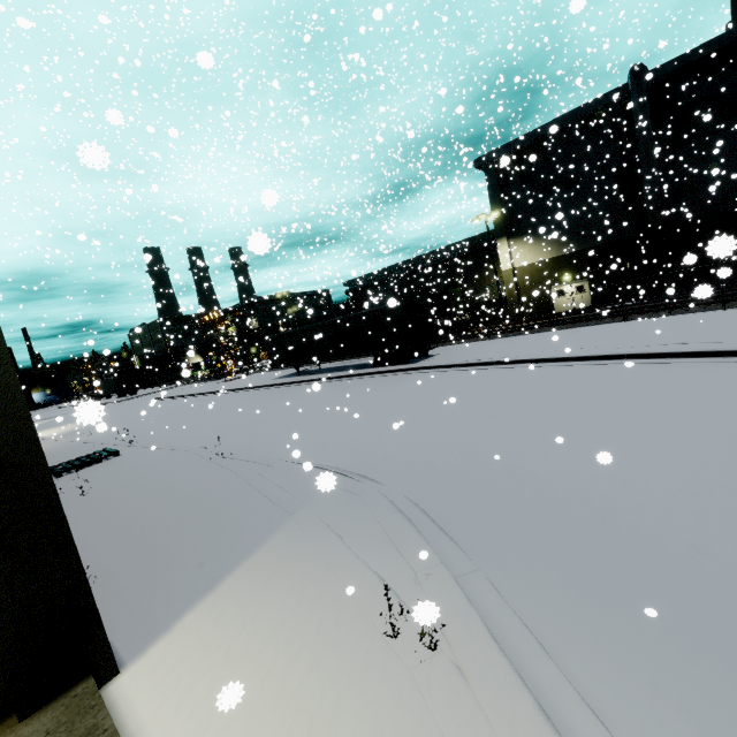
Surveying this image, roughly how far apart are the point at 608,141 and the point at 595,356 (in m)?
26.3

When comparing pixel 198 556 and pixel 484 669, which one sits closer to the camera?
pixel 484 669

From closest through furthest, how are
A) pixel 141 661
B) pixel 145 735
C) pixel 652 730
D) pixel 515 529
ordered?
1. pixel 652 730
2. pixel 145 735
3. pixel 141 661
4. pixel 515 529

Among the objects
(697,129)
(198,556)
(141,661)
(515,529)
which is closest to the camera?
(141,661)

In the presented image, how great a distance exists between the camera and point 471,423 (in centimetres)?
941

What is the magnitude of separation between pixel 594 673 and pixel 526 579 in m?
1.08

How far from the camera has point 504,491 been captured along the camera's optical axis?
5801 millimetres

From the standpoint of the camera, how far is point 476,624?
3.19 metres

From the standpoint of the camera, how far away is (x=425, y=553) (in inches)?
127

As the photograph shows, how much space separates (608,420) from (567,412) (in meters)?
1.04

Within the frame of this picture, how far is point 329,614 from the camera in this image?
12.3ft

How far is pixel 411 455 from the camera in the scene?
8.16 metres

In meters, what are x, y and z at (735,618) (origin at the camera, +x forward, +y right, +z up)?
(3.05, 3.03, -2.07)

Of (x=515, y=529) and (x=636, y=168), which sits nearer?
(x=515, y=529)

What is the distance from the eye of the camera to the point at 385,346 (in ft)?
73.4

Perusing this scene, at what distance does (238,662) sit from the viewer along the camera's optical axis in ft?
11.1

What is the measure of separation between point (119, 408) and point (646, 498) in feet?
165

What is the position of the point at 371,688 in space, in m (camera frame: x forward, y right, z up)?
(2.88, 0.02, -2.50)

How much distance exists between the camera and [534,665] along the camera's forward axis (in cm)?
296

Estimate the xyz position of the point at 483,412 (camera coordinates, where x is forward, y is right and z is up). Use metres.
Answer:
(10.03, 3.12, -1.21)

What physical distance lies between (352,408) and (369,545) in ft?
32.0

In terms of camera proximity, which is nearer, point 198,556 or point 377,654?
point 377,654

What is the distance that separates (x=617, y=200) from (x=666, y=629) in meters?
35.3
